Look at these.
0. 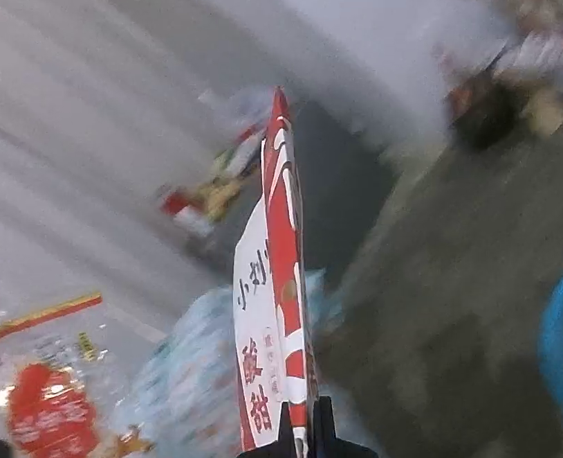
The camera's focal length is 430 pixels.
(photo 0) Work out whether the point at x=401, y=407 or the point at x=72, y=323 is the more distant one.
point at x=401, y=407

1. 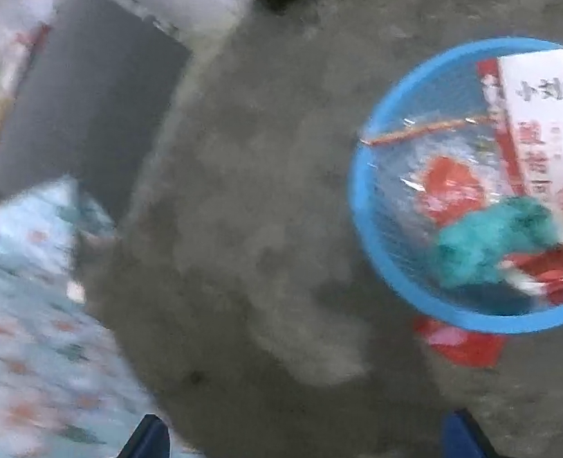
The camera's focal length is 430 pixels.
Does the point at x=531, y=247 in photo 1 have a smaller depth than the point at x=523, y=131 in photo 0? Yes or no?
yes

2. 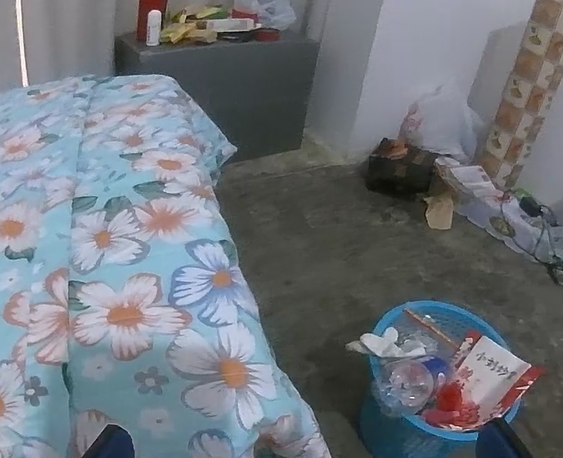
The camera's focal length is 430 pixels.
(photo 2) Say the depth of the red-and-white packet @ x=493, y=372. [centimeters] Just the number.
57.8

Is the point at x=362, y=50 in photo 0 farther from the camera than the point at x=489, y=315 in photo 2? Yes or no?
yes

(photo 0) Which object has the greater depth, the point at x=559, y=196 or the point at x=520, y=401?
point at x=559, y=196

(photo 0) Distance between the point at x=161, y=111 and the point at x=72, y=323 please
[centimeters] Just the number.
124.4

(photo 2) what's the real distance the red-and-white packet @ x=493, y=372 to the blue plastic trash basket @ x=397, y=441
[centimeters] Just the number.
18.8

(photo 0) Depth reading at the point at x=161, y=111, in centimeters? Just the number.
137.8

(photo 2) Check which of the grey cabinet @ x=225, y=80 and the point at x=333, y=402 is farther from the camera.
grey cabinet @ x=225, y=80

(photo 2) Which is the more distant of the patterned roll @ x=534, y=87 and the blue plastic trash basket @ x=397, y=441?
patterned roll

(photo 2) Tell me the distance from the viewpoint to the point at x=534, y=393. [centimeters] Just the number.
77.6

